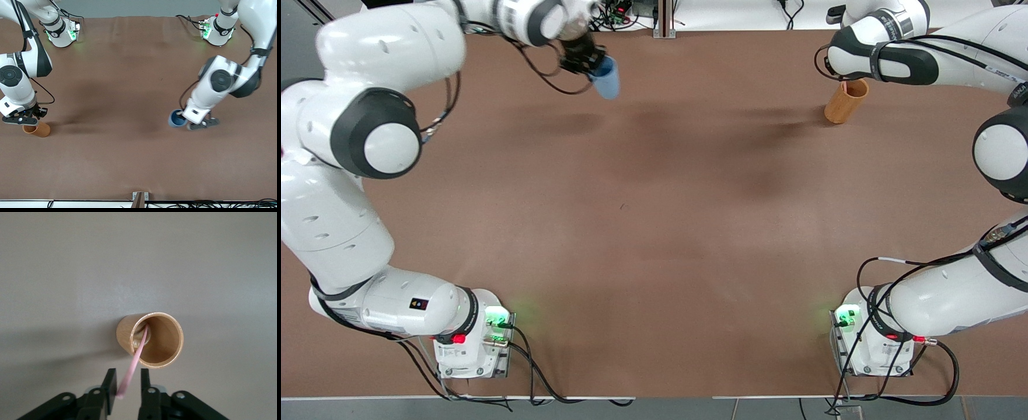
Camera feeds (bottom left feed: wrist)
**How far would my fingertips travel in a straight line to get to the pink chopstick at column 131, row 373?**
7 millimetres

